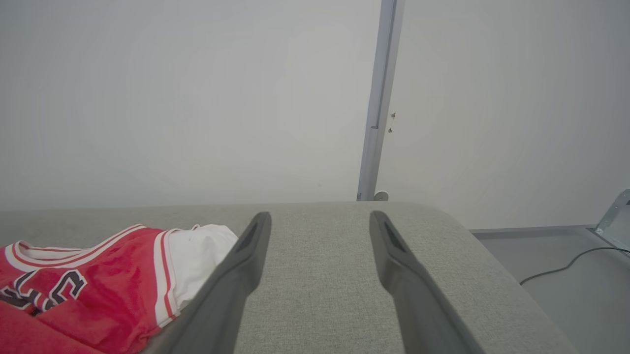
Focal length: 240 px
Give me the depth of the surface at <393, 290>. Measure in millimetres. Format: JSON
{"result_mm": 80}
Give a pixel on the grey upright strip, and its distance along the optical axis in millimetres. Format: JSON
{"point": [379, 98], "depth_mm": 557}
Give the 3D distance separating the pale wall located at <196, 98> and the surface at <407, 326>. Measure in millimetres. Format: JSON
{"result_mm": 542}
